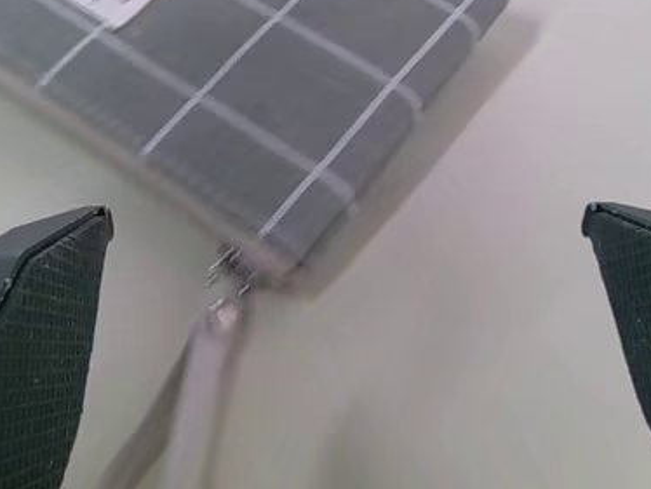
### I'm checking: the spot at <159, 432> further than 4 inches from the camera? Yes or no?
yes

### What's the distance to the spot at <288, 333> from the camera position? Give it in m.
It's about 0.166 meters away.

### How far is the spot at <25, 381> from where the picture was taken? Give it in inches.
Roughly 2.8 inches from the viewpoint.

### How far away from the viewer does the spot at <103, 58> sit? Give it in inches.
The depth is 7.6 inches.

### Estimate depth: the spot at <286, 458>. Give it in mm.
Maybe 150 millimeters.

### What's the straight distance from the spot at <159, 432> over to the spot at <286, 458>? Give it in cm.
The distance is about 2.8 centimeters.

